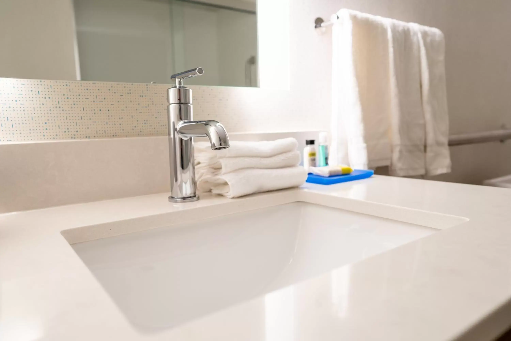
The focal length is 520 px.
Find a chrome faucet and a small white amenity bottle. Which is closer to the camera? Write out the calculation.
Chrome faucet: at (185, 137), depth ≈ 86.5 cm
Small white amenity bottle: at (309, 154), depth ≈ 109.1 cm
Comparison: 86.5 < 109.1
Closer: chrome faucet
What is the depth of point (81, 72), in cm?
89.5
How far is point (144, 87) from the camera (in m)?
0.961
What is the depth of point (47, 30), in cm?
86.9
